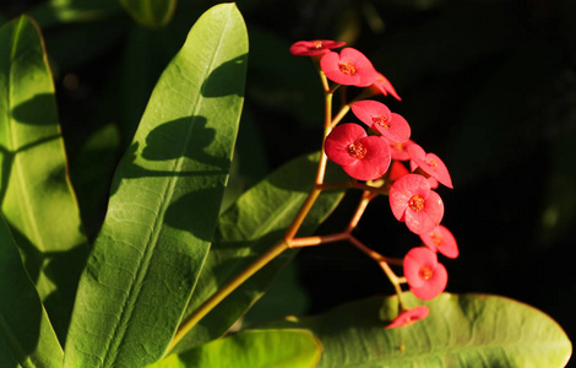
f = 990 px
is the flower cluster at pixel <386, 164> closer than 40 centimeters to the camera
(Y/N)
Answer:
Y
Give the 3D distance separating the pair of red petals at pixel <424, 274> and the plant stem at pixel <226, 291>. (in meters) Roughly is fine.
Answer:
0.05 meters
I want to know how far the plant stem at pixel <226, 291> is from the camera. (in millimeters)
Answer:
231 millimeters
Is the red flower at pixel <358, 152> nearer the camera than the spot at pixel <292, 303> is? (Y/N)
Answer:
Y
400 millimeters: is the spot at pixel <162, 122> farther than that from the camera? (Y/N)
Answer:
N
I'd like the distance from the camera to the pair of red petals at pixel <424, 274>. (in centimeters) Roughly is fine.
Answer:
24 centimeters
